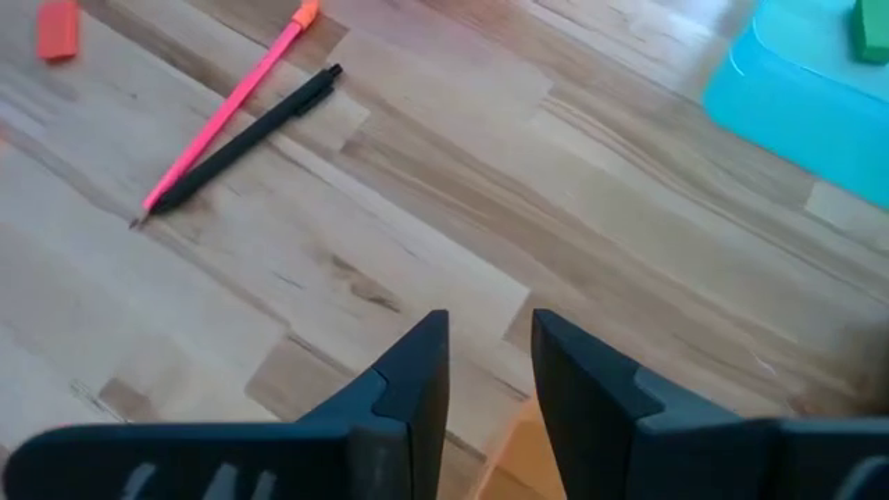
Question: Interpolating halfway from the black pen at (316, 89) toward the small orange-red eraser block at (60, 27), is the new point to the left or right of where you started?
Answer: Left.

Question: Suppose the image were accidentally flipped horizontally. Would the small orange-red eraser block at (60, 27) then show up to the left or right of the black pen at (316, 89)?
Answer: Right.

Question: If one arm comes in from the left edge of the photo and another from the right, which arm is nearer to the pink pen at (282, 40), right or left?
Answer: Left.

